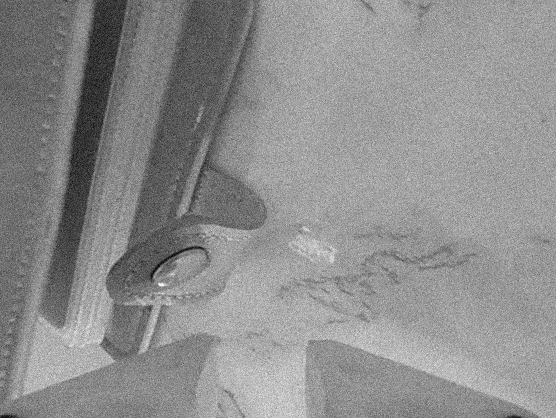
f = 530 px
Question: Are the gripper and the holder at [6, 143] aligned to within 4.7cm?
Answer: no

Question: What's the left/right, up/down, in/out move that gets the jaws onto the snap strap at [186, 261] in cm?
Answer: left: 1.5, up: 1.1, forward: 1.6

